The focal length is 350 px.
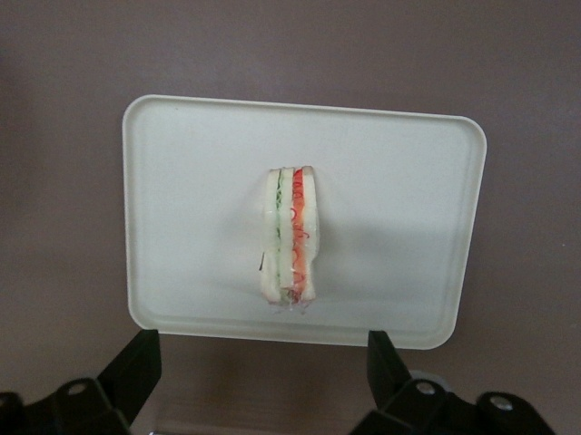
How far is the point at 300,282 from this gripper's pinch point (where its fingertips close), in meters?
0.160

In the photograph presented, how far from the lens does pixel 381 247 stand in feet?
1.294

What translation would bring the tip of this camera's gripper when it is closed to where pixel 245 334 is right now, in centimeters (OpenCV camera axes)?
(-4.4, 8.2, 25.4)

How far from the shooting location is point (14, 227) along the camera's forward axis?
396 millimetres

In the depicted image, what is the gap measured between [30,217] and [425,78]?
455mm

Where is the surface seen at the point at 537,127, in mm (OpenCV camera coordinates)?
(256, -99, 365)

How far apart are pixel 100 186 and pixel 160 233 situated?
8.2 cm

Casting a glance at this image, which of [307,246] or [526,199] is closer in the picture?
[307,246]

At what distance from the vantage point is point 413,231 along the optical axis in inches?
15.35

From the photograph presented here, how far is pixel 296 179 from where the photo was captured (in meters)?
0.357

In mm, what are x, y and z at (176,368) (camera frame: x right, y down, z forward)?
(-143, 180, 431)

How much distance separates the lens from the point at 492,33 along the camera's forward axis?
0.348 metres

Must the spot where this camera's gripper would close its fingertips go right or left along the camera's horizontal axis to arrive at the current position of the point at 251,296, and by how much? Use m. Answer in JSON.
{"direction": "left", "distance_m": 0.036}

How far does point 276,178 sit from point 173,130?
12.0 cm

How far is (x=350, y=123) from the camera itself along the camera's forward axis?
36.7 centimetres

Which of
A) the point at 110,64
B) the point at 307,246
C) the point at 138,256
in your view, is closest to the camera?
the point at 307,246

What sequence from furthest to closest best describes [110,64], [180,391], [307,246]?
[180,391] > [110,64] > [307,246]

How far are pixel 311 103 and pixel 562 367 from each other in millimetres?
432

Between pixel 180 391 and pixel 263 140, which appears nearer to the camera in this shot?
pixel 263 140

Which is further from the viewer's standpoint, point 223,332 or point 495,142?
point 223,332

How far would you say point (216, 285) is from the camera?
405 millimetres

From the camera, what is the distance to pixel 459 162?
1.226 feet

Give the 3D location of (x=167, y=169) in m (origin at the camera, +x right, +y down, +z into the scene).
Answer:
(-0.135, -0.056, 0.379)

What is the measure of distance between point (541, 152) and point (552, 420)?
0.334 m

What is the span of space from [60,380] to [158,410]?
126mm

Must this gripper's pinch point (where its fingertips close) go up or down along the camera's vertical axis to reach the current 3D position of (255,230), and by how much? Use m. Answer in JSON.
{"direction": "up", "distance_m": 0.043}

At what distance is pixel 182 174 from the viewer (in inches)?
14.94
